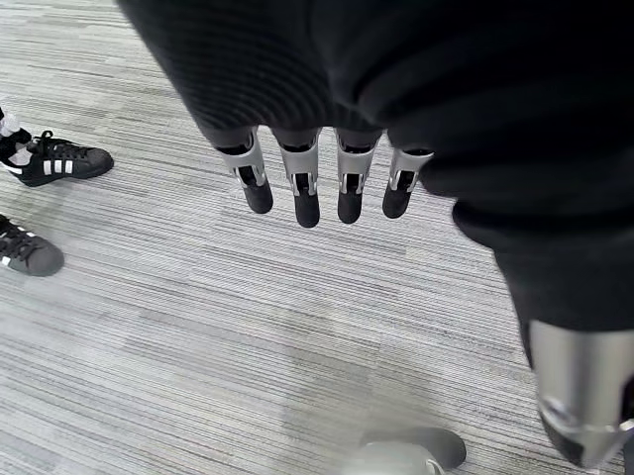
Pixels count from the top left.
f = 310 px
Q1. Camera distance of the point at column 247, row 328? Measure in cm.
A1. 58.4 cm, roughly.

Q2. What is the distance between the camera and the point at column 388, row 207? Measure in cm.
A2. The depth is 17.9 cm.

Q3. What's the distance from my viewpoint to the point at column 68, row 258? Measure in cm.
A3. The camera is 66.4 cm from the point at column 68, row 258.

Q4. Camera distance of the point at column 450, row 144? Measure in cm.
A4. It's about 6.4 cm away.

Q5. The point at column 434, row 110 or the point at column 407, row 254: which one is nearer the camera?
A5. The point at column 434, row 110 is the nearer one.

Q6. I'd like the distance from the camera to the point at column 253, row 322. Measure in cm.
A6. Roughly 58.8 cm.

